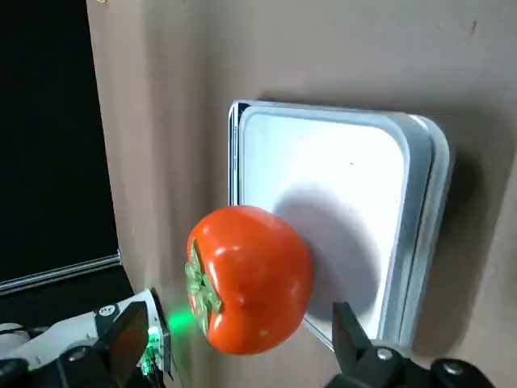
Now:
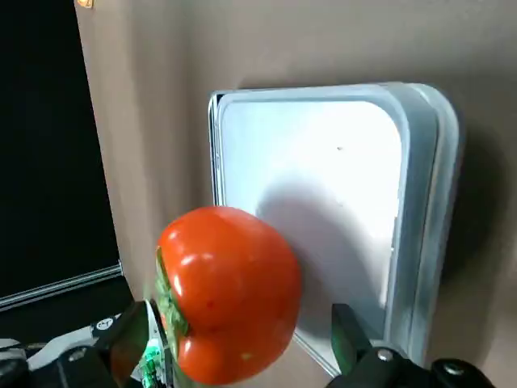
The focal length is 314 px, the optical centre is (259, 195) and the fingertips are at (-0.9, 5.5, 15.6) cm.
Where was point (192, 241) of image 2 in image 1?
[224, 235]
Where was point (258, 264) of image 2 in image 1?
[279, 256]
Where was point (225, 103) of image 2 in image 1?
[249, 113]
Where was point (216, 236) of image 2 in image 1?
[245, 231]
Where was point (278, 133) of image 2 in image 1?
[297, 145]
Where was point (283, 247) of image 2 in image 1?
[299, 243]
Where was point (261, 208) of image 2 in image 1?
[278, 207]
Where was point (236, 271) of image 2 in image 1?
[262, 260]
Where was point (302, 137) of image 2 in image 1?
[318, 150]
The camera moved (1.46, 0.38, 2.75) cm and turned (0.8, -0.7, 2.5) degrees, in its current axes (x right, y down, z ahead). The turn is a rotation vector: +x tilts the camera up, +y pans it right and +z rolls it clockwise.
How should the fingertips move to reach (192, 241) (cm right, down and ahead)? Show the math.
Match in image 1: (224, 235)
Lens distortion: small
With the camera's turn undone = (224, 235) rotated by (-0.8, 0.7, -2.5) degrees = (230, 241)
Shift in x = 230 − 192 = 38 px
Pixels from centre = 230 − 259 = -29 px
Depth = (focal length × move right − pixels from centre × move ahead) ÷ shift = (314 × 1.46 − (-29) × 2.75) ÷ 38 = (458.44 − (-79.75)) ÷ 38 = 538.19 ÷ 38 = 14.2 cm
Right of the camera = (x − centre x) × depth ÷ focal length = (192 − 259) × 14.2 ÷ 314 = -3.0 cm
Down from the camera = (y − centre y) × depth ÷ focal length = (241 − 195) × 14.2 ÷ 314 = 2.1 cm
Offset = (right, down, depth) − fingertips = (-3.0, 2.1, 14.2) − (-0.9, 5.5, 15.6) = (-2.1, -3.4, -1.4) cm
Between the fingers? no
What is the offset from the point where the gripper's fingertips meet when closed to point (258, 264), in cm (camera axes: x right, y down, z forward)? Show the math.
Match in image 1: (279, 256)
Lens distortion: small
With the camera's turn undone = (279, 256) rotated by (-0.8, 0.7, -2.5) degrees = (286, 260)
Shift in x = 286 − 258 = 28 px
Pixels from centre = 286 − 259 = 27 px
Depth = (focal length × move right − pixels from centre × move ahead) ÷ shift = (314 × 1.46 − 27 × 2.75) ÷ 28 = (458.44 − 74.25) ÷ 28 = 384.19 ÷ 28 = 13.7 cm
Right of the camera = (x − centre x) × depth ÷ focal length = (258 − 259) × 13.7 ÷ 314 = 0.0 cm
Down from the camera = (y − centre y) × depth ÷ focal length = (264 − 195) × 13.7 ÷ 314 = 3.0 cm
Offset = (right, down, depth) − fingertips = (0.0, 3.0, 13.7) − (-0.9, 5.5, 15.6) = (0.9, -2.5, -1.9) cm
Between the fingers? no
